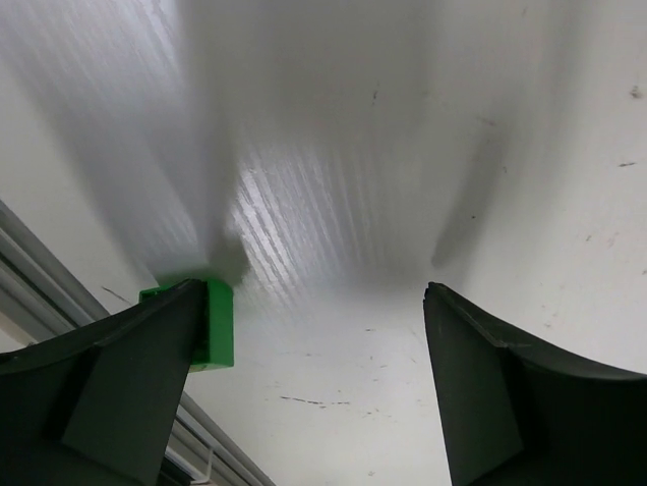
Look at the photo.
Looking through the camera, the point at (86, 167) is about 13 cm away.
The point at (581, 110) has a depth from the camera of 11 cm.
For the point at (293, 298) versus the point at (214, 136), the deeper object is the point at (293, 298).
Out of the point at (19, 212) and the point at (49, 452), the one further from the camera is the point at (19, 212).
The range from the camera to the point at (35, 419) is 7 cm.
